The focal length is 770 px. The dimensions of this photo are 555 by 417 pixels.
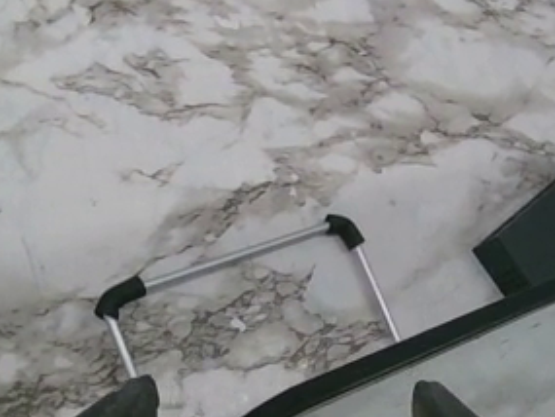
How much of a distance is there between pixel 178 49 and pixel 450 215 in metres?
0.189

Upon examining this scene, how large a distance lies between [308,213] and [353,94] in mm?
91

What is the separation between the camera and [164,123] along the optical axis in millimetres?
413

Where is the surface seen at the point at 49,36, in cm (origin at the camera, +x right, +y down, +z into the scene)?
(-11.5, -8.6, 40.5)

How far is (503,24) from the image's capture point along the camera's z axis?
56.4 cm

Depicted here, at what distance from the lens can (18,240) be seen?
0.357m

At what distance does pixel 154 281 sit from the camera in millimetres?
372

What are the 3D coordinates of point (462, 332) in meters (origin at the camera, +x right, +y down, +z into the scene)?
(0.043, 0.029, 0.175)

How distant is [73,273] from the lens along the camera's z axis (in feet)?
1.186

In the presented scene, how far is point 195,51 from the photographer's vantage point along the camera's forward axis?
0.440 metres

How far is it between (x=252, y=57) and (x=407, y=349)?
1.028 feet

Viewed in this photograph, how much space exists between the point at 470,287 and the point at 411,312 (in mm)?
48

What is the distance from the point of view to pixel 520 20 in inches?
22.64

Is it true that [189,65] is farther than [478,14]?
No

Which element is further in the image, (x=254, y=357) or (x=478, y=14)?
(x=478, y=14)

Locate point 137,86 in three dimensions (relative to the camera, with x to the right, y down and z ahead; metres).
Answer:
(-0.073, -0.063, 0.415)

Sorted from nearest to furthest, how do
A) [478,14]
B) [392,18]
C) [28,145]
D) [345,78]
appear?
1. [28,145]
2. [345,78]
3. [392,18]
4. [478,14]

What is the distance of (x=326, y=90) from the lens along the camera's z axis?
46.9 cm

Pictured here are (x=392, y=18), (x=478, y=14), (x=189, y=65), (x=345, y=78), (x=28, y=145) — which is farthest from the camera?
(x=478, y=14)

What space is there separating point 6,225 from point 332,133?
0.634 ft

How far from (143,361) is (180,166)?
106 mm

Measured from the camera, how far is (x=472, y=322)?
0.178 m
